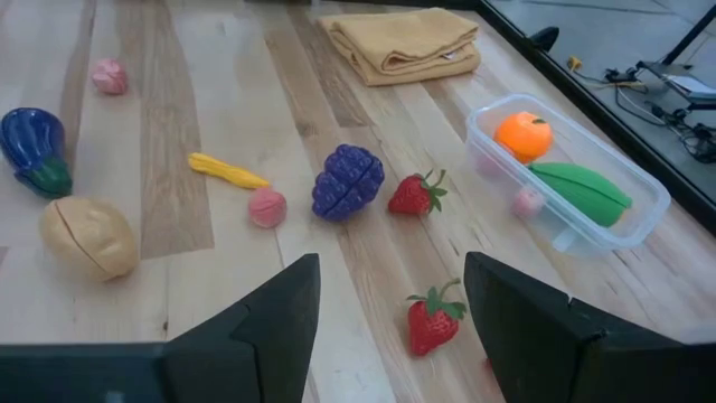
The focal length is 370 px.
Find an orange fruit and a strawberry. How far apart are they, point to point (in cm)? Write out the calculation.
Orange fruit: at (523, 134), depth: about 35.6 cm
Strawberry: at (433, 314), depth: about 22.9 cm
Offset in the image plane: about 17.8 cm
Depth offset = 35.6 - 22.9 = 12.7 cm
Distance = sqrt(offset in the image plane^2 + depth offset^2) = sqrt(17.8^2 + 12.7^2) = 21.9 cm
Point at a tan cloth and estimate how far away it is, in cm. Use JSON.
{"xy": [401, 46], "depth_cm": 42.9}
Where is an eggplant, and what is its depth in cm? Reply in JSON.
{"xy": [30, 128], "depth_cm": 24.9}
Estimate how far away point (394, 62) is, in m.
0.426
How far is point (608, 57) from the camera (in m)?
2.935
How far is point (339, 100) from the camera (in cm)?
39.8
